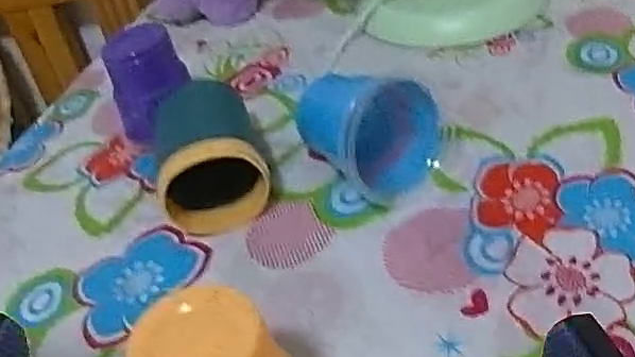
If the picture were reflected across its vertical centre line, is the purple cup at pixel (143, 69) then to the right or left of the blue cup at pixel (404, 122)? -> right
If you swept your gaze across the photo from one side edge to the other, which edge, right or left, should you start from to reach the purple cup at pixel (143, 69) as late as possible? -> right
